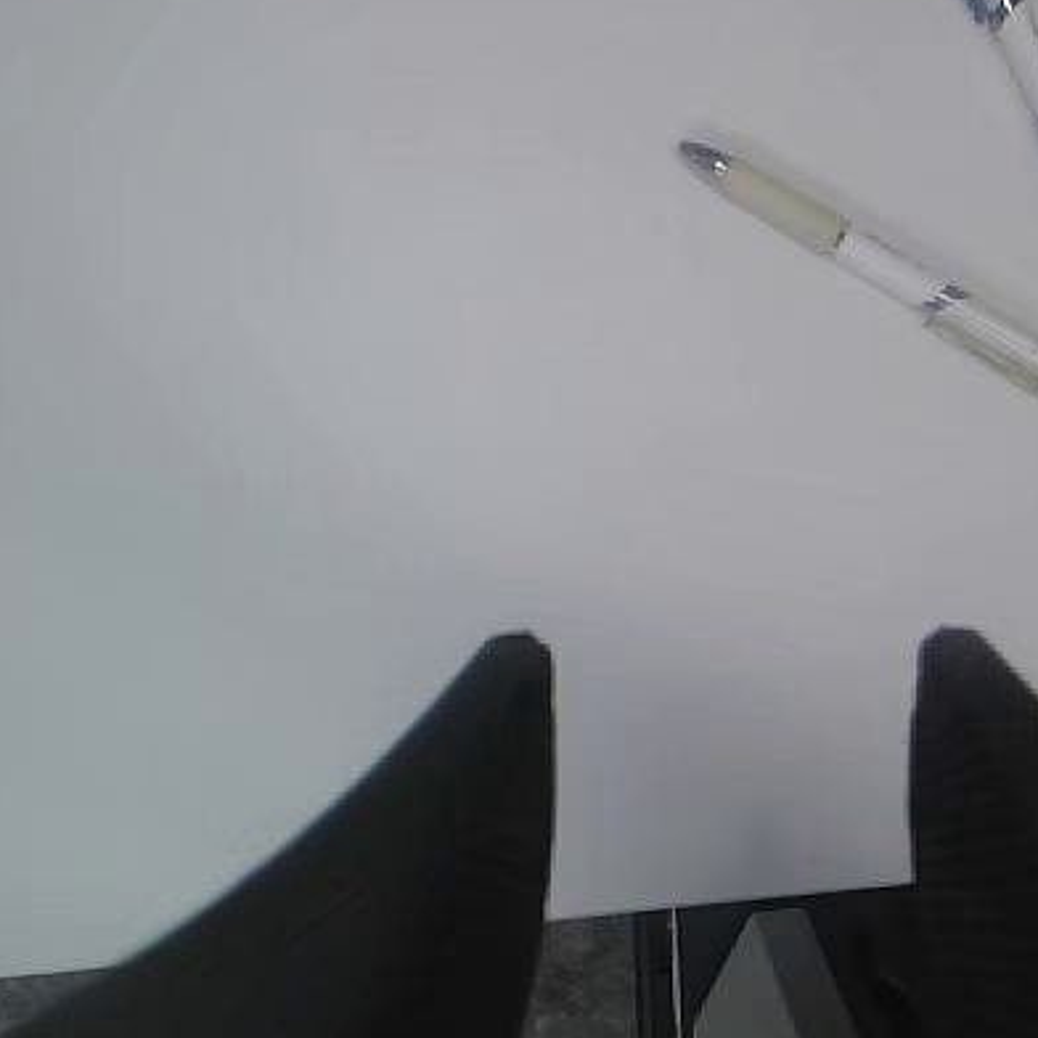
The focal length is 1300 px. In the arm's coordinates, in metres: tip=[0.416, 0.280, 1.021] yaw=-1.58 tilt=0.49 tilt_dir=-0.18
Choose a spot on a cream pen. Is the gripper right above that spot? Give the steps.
Cream pen: at (893, 268)
Where the gripper would land: (641, 595)
Error right in the picture ≈ 0.072 m
Error up in the picture ≈ 0.095 m
Picture right, in the arm's axes = (cos(yaw), sin(yaw)) = (cos(-1.58), sin(-1.58)) = (-0.009, -1.000)
Picture up, in the arm's axes = (-sin(yaw), cos(yaw)) = (1.000, -0.009)
Move = error right × picture right + error up × picture up = 0.072 × (-0.009, -1.000) + 0.095 × (1.000, -0.009) = (0.094, -0.073) m
New position = tip + move = (0.416, 0.280) + (0.094, -0.073) = (0.510, 0.207) m
Length of the move = √(0.094² + (-0.073)²) = 0.119 m
Lined up (within 0.02 m)? 0.119 ≥ 0.02, so no
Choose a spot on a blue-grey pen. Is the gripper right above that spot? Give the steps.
Blue-grey pen: at (1026, 51)
Where the gripper would land: (641, 595)
Error right in the picture ≈ 0.113 m
Error up in the picture ≈ 0.161 m
Picture right, in the arm's axes = (cos(yaw), sin(yaw)) = (cos(-1.58), sin(-1.58)) = (-0.009, -1.000)
Picture up, in the arm's axes = (-sin(yaw), cos(yaw)) = (1.000, -0.009)
Move = error right × picture right + error up × picture up = 0.113 × (-0.009, -1.000) + 0.161 × (1.000, -0.009) = (0.160, -0.114) m
New position = tip + move = (0.416, 0.280) + (0.160, -0.114) = (0.576, 0.166) m
Length of the move = √(0.160² + (-0.114)²) = 0.196 m
Lined up (within 0.02 m)? 0.196 ≥ 0.02, so no
